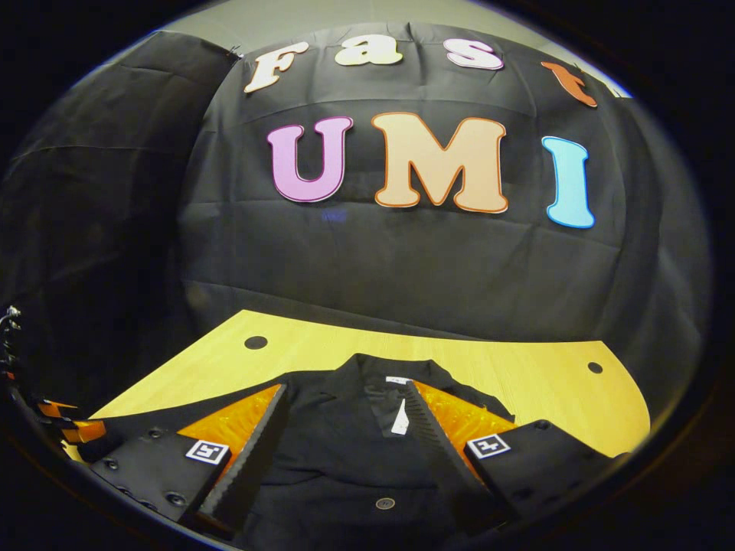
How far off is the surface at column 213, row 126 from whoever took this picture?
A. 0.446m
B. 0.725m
B
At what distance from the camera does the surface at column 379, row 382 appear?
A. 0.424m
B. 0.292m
A
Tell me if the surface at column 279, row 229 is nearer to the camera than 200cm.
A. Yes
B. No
A
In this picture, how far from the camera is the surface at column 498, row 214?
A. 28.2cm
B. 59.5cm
B
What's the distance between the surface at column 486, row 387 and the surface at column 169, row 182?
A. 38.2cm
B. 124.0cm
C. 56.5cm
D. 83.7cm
B
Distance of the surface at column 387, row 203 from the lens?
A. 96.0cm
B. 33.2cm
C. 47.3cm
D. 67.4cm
D
